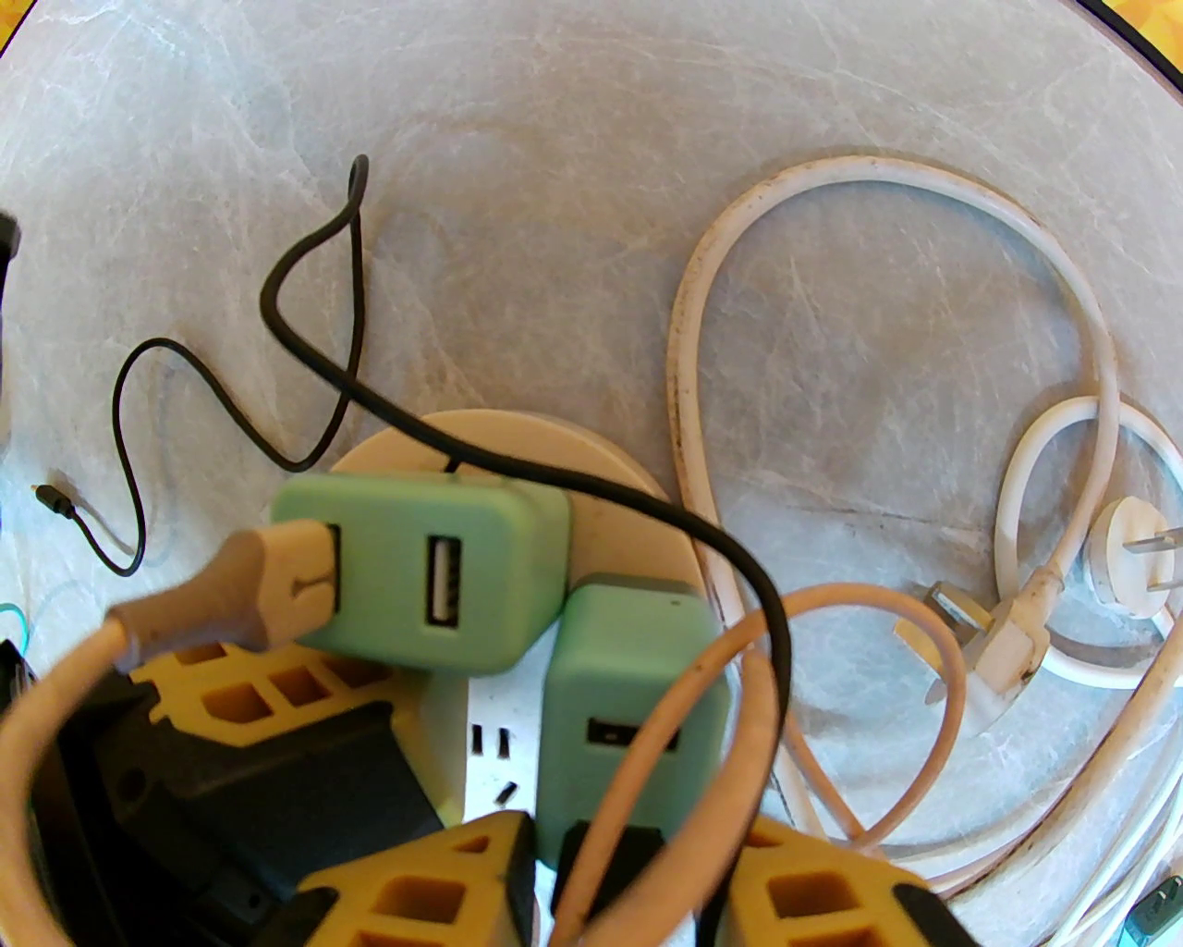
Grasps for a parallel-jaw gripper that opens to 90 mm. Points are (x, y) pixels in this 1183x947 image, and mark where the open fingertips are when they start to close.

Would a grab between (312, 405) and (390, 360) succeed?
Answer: No

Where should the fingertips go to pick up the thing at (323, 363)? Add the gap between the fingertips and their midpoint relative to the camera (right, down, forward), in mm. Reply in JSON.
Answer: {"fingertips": [[333, 434], [373, 331]], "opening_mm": 28, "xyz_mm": [-61, -31, 144]}

